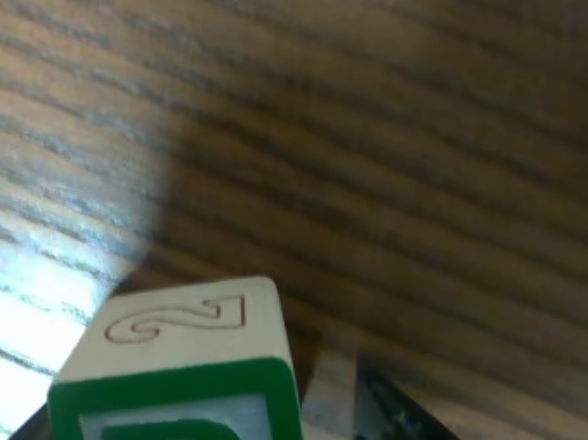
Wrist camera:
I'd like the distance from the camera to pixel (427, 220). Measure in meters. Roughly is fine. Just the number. 0.10
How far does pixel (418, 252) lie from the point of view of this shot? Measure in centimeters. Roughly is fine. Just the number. 10
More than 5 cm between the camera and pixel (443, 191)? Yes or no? Yes.
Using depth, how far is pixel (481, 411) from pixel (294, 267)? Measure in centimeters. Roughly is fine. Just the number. 4
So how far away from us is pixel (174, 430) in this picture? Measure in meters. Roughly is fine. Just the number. 0.07
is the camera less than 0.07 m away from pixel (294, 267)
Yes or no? No.
